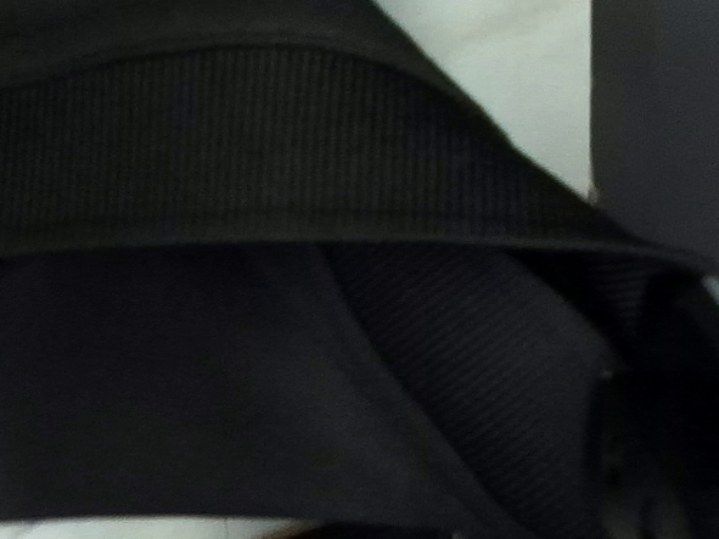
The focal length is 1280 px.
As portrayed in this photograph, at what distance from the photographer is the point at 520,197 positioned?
0.153 m

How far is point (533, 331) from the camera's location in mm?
172

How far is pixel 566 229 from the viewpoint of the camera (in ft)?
0.501

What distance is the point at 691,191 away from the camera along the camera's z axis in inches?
19.56

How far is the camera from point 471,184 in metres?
0.153

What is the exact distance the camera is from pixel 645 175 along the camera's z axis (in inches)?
19.14

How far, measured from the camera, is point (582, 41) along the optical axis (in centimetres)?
45.0
